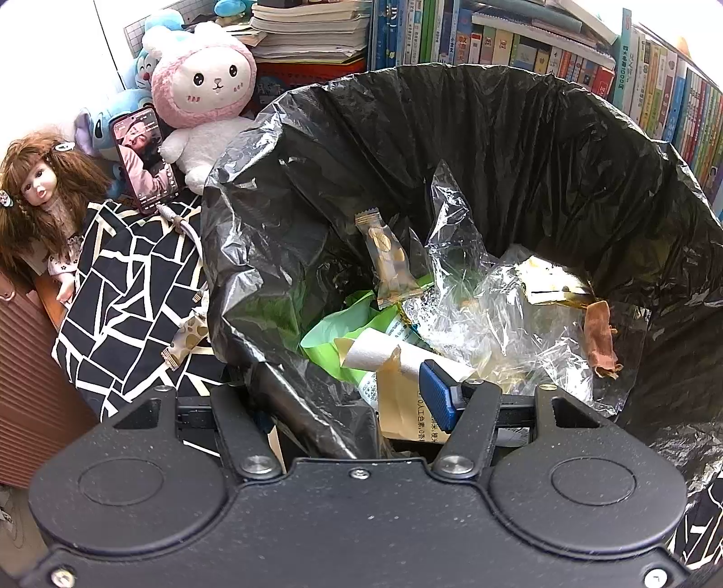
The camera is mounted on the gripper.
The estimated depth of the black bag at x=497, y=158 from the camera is 22 cm.
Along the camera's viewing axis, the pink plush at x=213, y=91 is 37 cm out.
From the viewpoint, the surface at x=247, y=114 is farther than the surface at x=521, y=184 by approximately 28 cm.
